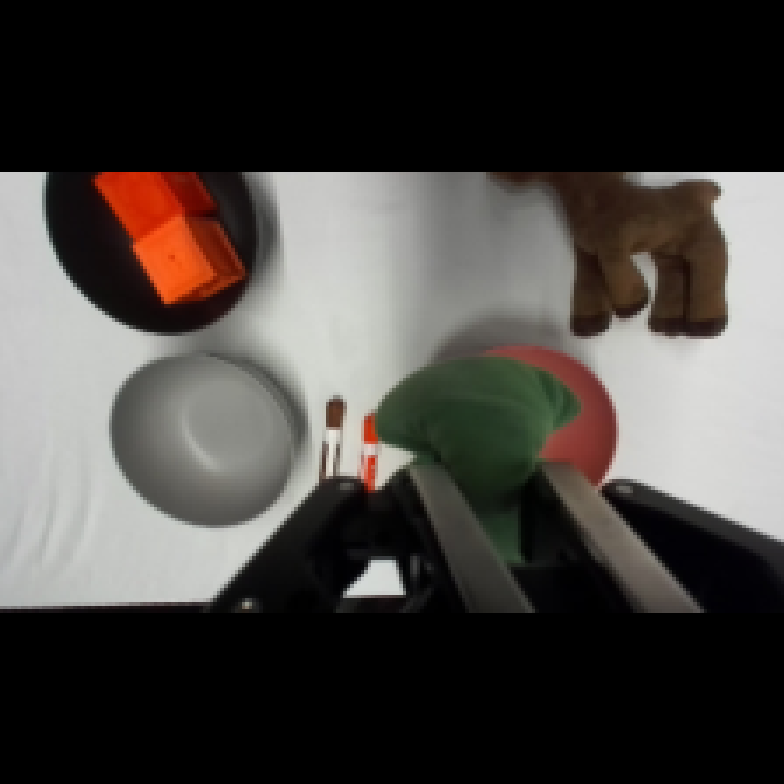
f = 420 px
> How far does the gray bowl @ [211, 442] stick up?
It's 5.6 cm tall.
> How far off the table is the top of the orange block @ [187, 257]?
It reaches 6.3 cm.
